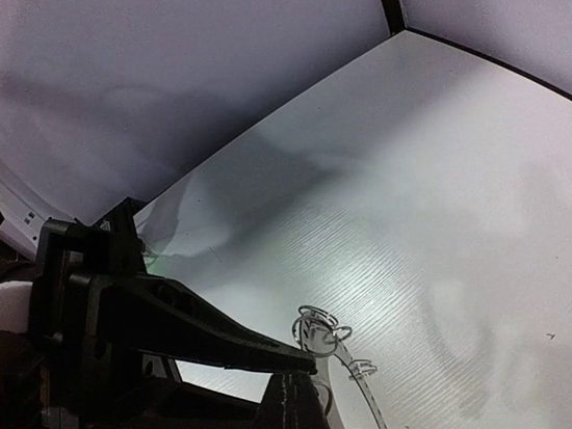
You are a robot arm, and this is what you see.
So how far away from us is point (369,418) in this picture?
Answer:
12.2 in
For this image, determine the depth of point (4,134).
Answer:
19.6 in
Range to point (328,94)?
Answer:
25.4 in
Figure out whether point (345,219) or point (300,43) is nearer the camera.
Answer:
Point (345,219)
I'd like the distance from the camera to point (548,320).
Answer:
11.3 in
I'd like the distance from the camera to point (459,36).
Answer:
23.7 in
